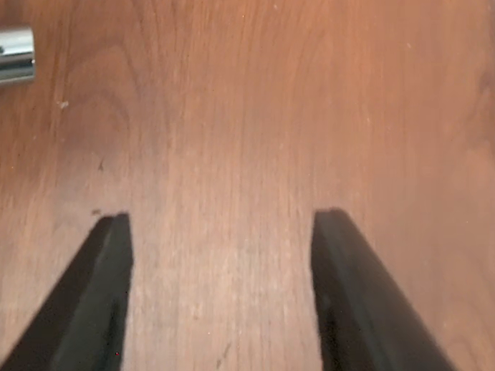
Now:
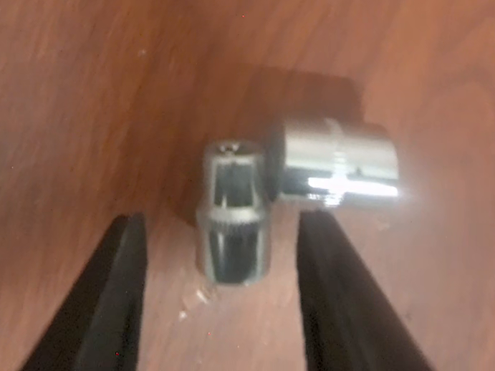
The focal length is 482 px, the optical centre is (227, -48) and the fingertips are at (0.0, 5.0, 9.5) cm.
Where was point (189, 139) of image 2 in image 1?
out of view
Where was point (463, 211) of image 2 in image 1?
[126, 78]
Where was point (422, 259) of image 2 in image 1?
[103, 123]
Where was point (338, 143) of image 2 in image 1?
out of view
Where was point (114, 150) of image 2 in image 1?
out of view
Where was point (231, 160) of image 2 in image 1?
out of view
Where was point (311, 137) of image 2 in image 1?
out of view
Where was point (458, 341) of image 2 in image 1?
[146, 177]
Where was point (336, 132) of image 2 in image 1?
out of view
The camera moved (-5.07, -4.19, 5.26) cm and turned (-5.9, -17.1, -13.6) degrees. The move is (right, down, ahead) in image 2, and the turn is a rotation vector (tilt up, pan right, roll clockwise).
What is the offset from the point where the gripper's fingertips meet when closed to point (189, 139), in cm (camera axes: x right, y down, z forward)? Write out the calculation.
Same point in image 1: out of view, so can't triangulate
Estimated depth: about 11.0 cm
Right of the camera: about -0.9 cm
Down from the camera: about 4.0 cm
Offset = (right, down, depth) - fingertips = (-0.9, 4.0, 11.0) - (0.0, 5.0, 9.5) = (-0.9, -1.0, 1.5) cm
Is that point where the fingertips would close? no
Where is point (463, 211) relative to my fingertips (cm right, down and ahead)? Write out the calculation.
Same point in image 1: (126, 78)
Lens distortion: small
With the camera's turn undone = (126, 78) rotated by (5.9, 17.1, 13.6) degrees = (251, 15)
Disparity in x = 251 - 463 = -212 px
Pixels from centre = 251 - 227 = 24 px
Depth = (focal length * move right - pixels from centre * move ahead) / disparity = (482 * (-5.07) - 24 * 5.26) / (-212) = (-2443.74 - 126.24) / (-212) = -2569.98 / (-212) = 12.1 cm
Right of the camera: about 5.9 cm
Down from the camera: about 6.1 cm
Offset = (right, down, depth) - fingertips = (5.9, 6.1, 12.1) - (0.0, 5.0, 9.5) = (5.9, 1.1, 2.6) cm
Is that point where the fingertips would close? no
